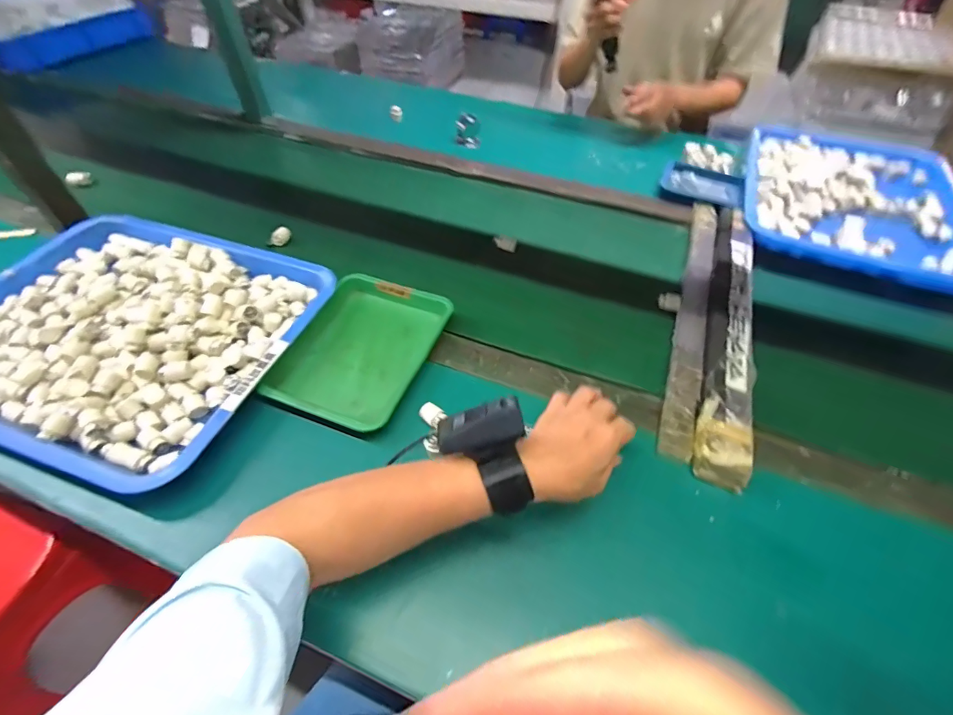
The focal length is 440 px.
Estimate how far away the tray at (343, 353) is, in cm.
54.0
